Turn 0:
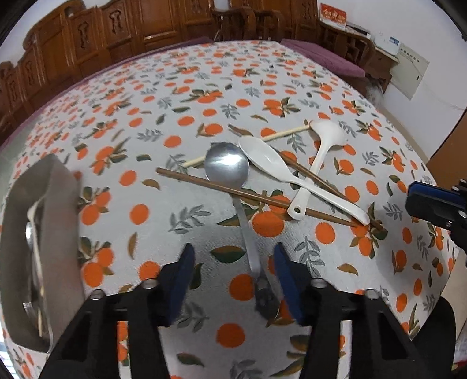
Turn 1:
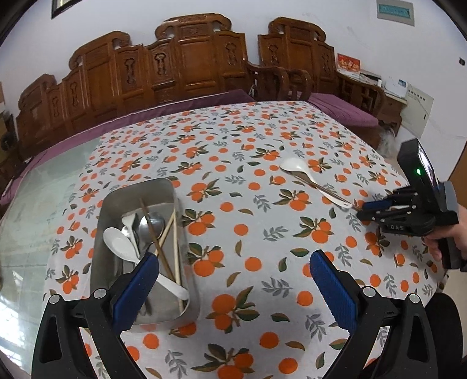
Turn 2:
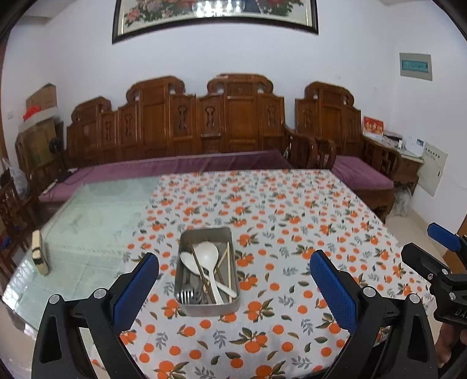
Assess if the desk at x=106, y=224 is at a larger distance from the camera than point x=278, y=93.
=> No
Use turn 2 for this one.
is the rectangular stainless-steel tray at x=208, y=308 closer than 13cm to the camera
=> No
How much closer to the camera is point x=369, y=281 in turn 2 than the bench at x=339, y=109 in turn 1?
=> 59.7cm
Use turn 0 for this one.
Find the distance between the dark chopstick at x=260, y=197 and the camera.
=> About 16.9cm
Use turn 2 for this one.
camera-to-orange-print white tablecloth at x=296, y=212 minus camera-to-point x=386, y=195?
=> About -45.8cm
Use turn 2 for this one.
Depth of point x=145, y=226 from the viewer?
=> About 53.4cm
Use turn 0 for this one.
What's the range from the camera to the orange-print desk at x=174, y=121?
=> About 23.3cm
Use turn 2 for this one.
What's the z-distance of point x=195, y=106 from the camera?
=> About 137.4cm
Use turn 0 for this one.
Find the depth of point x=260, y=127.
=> About 22.7cm
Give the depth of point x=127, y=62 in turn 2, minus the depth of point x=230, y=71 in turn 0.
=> 84.0cm
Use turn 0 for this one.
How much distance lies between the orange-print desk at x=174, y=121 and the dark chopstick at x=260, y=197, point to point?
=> About 15.7cm
